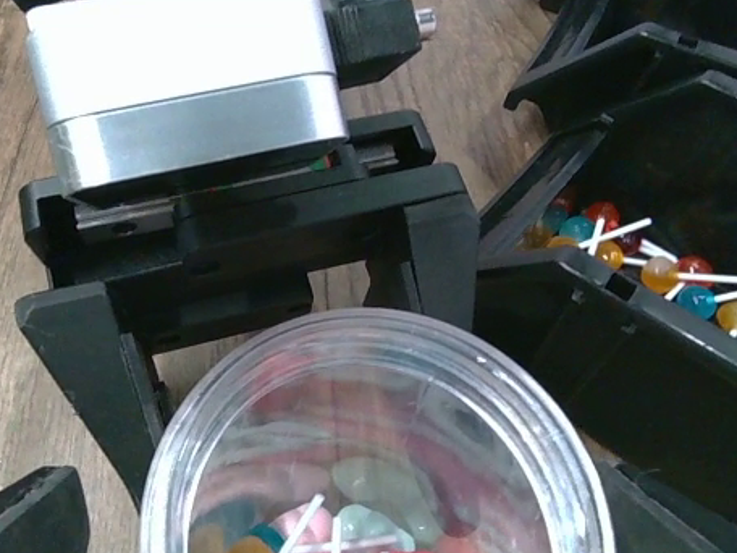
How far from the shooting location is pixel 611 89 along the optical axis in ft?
0.873

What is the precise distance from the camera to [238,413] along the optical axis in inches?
3.93

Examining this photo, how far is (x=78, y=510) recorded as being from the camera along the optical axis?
95 mm

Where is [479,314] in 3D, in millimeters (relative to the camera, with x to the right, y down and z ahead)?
(36, 13, 213)

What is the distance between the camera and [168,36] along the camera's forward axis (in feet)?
0.280

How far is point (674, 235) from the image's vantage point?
0.279 m

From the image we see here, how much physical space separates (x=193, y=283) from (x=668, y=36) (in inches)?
7.96

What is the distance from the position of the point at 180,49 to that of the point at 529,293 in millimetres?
131

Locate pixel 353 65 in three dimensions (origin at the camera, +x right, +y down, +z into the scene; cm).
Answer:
(-0.3, -3.4, 10.1)

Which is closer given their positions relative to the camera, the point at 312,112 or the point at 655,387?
the point at 312,112

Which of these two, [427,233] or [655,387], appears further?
[655,387]

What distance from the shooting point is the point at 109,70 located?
0.083m

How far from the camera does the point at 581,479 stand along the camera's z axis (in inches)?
3.58

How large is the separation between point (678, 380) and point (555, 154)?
12.0 cm

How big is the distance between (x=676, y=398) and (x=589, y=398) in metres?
0.030

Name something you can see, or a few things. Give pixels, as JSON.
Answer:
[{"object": "jar", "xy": [375, 519]}]

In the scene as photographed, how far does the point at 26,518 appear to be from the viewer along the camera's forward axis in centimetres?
7.7

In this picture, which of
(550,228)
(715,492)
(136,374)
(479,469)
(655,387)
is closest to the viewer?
(479,469)
